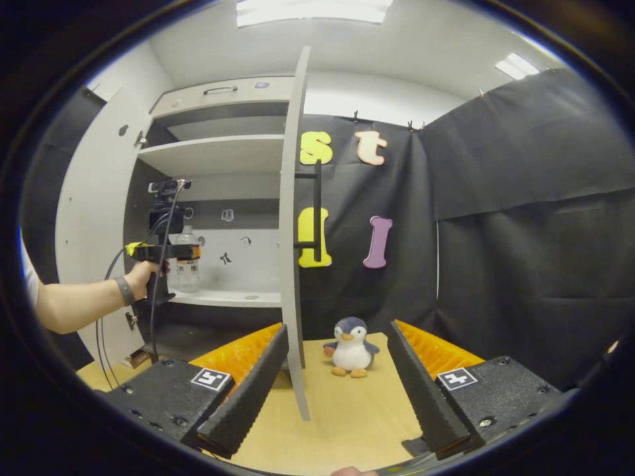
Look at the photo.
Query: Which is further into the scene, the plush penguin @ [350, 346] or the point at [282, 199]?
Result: The plush penguin @ [350, 346] is deeper.
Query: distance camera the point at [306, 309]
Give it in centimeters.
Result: About 98.8 cm.
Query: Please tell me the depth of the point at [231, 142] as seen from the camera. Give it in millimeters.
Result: I'd estimate 461 mm.
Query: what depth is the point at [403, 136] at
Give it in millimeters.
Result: The point at [403, 136] sits about 1085 mm away.
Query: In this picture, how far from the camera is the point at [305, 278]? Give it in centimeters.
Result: 97.9 cm, roughly.
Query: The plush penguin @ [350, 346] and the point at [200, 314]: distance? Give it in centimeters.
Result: Straight line: 60.3 cm.
